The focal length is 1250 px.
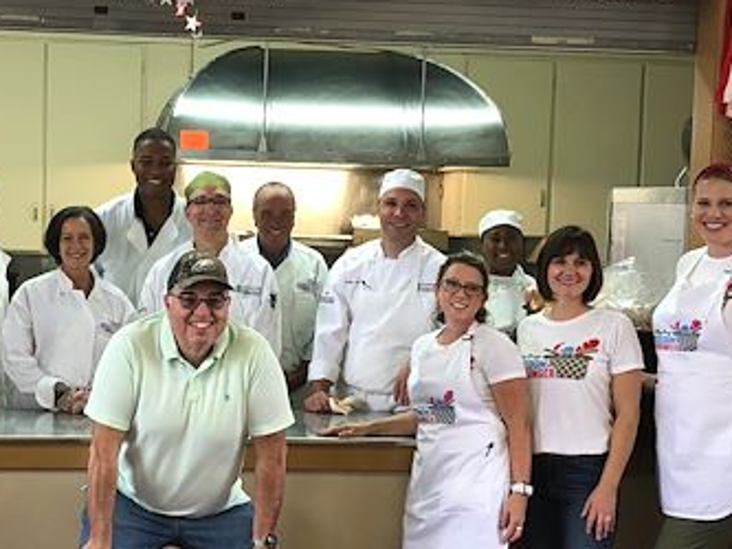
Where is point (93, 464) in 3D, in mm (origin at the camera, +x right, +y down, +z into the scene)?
(-698, 488, 3145)

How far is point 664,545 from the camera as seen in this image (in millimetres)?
3756

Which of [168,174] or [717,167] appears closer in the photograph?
[717,167]

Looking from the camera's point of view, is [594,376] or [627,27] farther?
[627,27]

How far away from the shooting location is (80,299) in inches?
167

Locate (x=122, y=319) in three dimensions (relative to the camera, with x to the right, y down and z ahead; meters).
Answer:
(-0.86, 0.16, 4.33)

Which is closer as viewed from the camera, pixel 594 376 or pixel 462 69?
pixel 594 376

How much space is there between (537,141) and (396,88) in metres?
1.11

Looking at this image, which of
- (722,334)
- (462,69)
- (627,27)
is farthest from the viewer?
(462,69)

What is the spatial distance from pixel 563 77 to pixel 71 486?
4573 millimetres

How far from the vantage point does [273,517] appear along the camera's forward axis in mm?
3242

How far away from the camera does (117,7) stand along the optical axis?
406 centimetres

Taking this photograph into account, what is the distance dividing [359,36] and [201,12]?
540 mm

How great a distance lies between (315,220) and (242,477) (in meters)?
3.42

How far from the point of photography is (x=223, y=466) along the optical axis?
129 inches

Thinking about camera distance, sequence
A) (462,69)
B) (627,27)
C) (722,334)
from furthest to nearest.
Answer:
(462,69), (627,27), (722,334)

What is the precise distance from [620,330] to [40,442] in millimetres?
1743

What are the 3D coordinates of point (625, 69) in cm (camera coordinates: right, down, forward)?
(149, -119, 751)

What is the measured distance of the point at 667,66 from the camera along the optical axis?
751 centimetres

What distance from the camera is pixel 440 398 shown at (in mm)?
3560

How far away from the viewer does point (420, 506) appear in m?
3.59

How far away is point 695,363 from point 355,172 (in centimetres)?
371

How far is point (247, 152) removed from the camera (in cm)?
657
